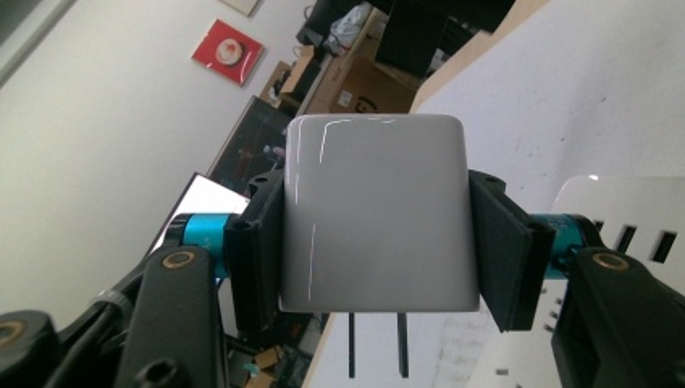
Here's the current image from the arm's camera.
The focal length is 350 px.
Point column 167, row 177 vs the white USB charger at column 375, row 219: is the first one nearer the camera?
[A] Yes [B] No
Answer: B
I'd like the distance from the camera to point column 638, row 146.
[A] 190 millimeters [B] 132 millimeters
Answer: A
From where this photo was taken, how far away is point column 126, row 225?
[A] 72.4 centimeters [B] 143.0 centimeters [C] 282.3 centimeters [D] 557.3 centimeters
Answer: C
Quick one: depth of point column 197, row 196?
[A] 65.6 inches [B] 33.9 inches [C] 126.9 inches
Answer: A
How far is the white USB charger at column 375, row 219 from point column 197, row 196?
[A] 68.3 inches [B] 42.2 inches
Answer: A
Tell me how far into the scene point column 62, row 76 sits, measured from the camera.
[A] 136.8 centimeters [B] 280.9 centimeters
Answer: B
